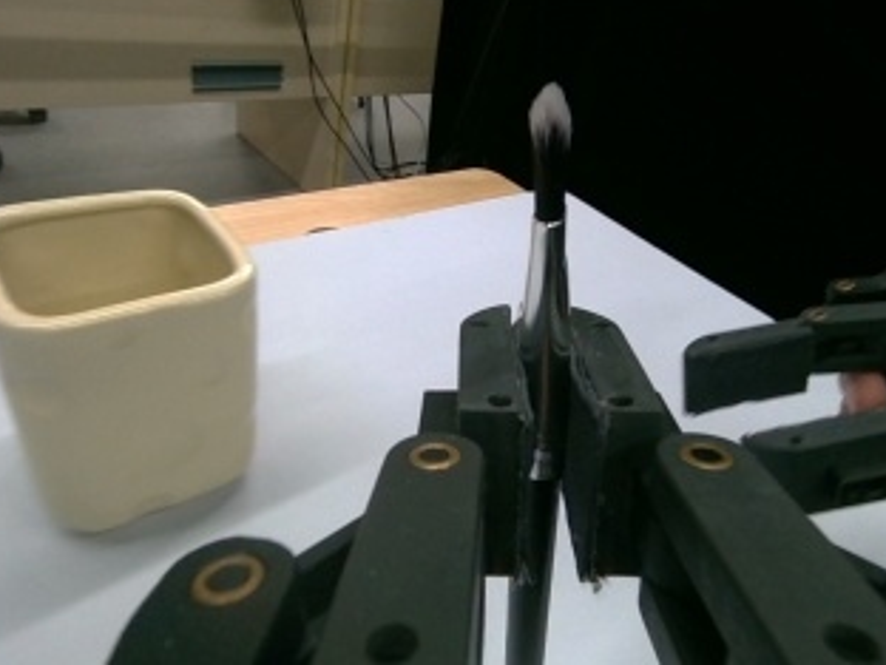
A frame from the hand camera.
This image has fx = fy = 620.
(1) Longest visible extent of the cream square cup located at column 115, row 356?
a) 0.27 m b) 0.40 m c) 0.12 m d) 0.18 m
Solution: c
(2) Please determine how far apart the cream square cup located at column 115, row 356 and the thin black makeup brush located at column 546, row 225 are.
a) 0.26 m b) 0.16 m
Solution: b
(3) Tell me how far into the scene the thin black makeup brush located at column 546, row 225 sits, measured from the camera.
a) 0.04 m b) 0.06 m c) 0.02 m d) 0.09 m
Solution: d
